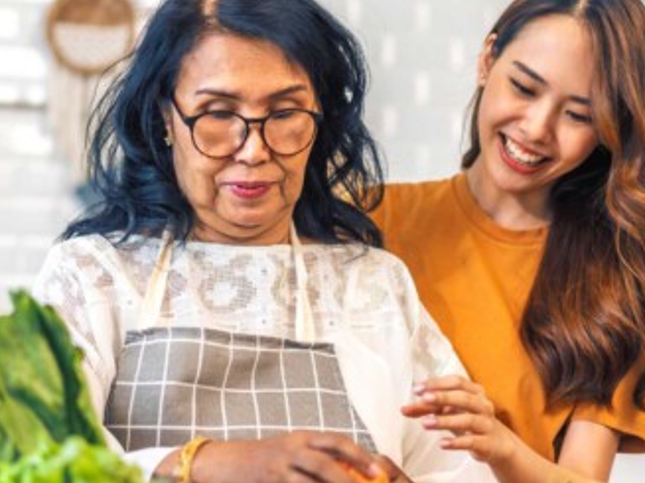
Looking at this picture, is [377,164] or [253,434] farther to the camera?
[377,164]

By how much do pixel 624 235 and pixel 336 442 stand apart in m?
1.06

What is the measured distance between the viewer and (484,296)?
2420mm

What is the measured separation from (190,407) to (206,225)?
273 millimetres

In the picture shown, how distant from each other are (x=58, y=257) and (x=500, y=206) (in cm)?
78

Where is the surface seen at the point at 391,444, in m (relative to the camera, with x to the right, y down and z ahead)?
(0.08, 0.22, 1.97)

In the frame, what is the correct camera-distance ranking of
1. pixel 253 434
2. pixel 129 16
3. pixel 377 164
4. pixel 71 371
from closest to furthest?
pixel 71 371, pixel 253 434, pixel 377 164, pixel 129 16

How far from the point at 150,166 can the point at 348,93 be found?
0.35m

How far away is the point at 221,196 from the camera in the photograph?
6.51 ft

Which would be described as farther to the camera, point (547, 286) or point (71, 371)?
point (547, 286)

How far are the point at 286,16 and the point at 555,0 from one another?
0.55 meters

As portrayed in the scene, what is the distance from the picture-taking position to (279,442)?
1.47 metres

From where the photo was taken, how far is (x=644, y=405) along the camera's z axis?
7.74ft

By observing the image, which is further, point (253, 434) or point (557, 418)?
point (557, 418)

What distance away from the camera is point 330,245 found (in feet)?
7.06

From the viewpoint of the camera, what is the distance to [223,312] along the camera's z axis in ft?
6.57

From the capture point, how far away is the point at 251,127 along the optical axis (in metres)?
1.93

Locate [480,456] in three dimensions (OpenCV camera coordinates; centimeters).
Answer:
(16, 22, 180)

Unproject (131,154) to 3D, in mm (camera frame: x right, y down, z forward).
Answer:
(-230, -104, 2140)

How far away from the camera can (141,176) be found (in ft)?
6.99

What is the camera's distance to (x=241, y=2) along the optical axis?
203 centimetres

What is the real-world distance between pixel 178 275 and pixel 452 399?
47cm

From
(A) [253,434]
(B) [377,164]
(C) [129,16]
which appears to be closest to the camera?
(A) [253,434]
